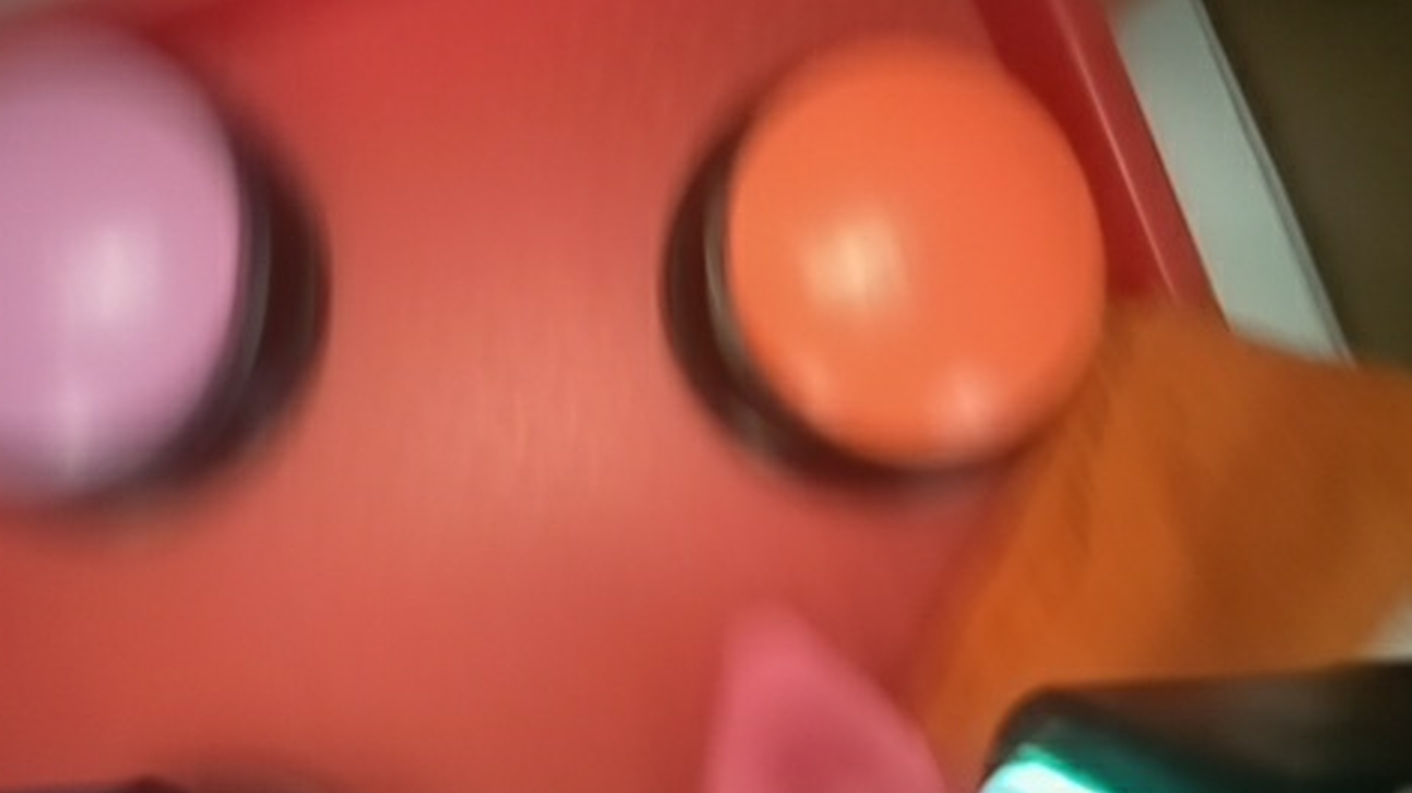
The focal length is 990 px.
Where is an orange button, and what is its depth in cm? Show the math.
Pixel: (916, 264)
Edges: (725, 252), (1099, 252)
Size in the image = 1099 - 725 = 374 px
True size ~ 7.2 cm
Depth = focal length * true size / size in the image = 990 * 7.2 / 374 = 19.1 cm
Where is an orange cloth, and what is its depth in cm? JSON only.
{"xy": [1234, 504], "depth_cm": 19.5}
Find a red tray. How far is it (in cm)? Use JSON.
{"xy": [450, 608], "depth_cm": 20.4}
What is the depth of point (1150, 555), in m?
0.201
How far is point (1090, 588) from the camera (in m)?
0.202
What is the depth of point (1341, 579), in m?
0.179
